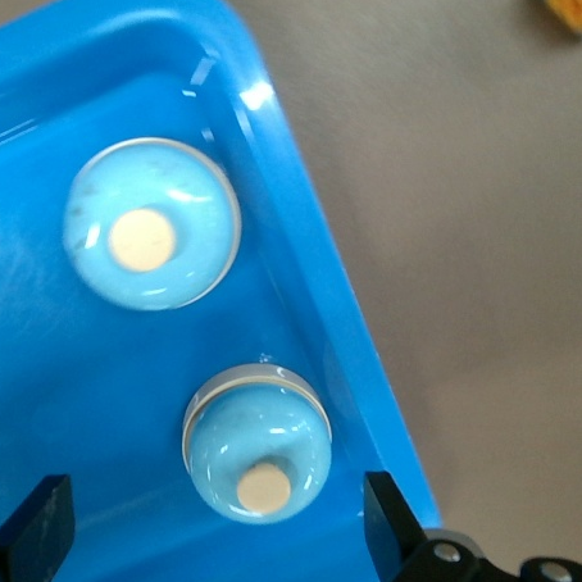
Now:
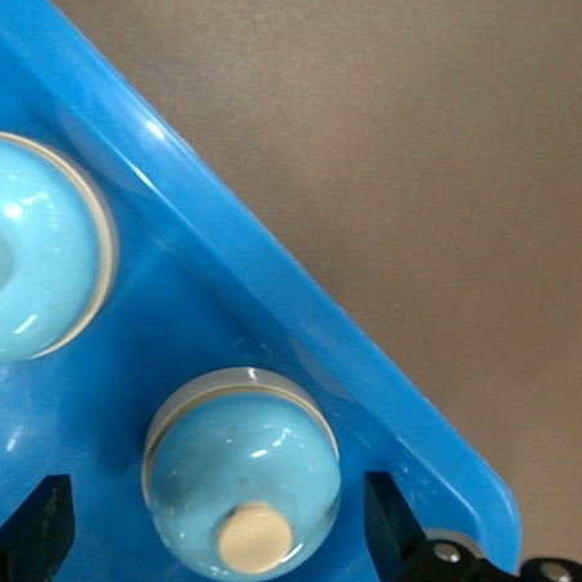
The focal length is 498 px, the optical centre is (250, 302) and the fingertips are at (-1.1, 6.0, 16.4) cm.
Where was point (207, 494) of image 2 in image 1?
[236, 449]
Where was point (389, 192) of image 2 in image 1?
[431, 282]
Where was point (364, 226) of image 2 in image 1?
[406, 299]
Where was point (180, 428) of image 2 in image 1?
[227, 397]
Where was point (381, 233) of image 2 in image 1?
[415, 309]
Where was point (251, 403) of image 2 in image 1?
[284, 395]
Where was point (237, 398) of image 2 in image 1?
[275, 388]
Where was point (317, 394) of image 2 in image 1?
[328, 406]
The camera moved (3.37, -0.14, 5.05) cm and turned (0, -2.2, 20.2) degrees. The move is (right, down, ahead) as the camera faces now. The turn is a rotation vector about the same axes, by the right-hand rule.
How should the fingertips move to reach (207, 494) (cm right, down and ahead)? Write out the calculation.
Match in image 1: (236, 449)
Lens distortion: small
With the camera's turn undone = (236, 449) rotated by (0, 2.2, -20.2) degrees = (306, 442)
Parallax in x = 306 - 207 = 99 px
Pixels from centre = 306 - 250 = 56 px
Depth = (focal length · move right - pixels from centre · move ahead) / parallax = (498 · 3.37 - 56 · 5.05) / 99 = (1678.26 - 282.8) / 99 = 1395.46 / 99 = 14.1 cm
Right of the camera = (x - centre x) · depth / focal length = (207 - 250) · 14.1 / 498 = -1.2 cm
Down from the camera = (y - centre y) · depth / focal length = (494 - 302) · 14.1 / 498 = 5.4 cm
Offset = (right, down, depth) - fingertips = (-1.2, 5.4, 14.1) - (-1.1, 6.0, 16.4) = (-0.1, -0.6, -2.3) cm
Would closing now pinch that exact spot? yes
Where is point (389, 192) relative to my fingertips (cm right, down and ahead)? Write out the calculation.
Match in image 1: (431, 282)
Lens distortion: small
With the camera's turn undone = (431, 282) rotated by (0, 2.2, -20.2) degrees = (434, 216)
Parallax in x = 434 - 389 = 45 px
Pixels from centre = 434 - 250 = 184 px
Depth = (focal length · move right - pixels from centre · move ahead) / parallax = (498 · 3.37 - 184 · 5.05) / 45 = (1678.26 - 929.2) / 45 = 749.06 / 45 = 16.6 cm
Right of the camera = (x - centre x) · depth / focal length = (389 - 250) · 16.6 / 498 = 4.6 cm
Down from the camera = (y - centre y) · depth / focal length = (192 - 302) · 16.6 / 498 = -3.7 cm
Offset = (right, down, depth) - fingertips = (4.6, -3.7, 16.6) - (-1.1, 6.0, 16.4) = (5.7, -9.7, 0.2) cm
Would closing now pinch that exact spot? no
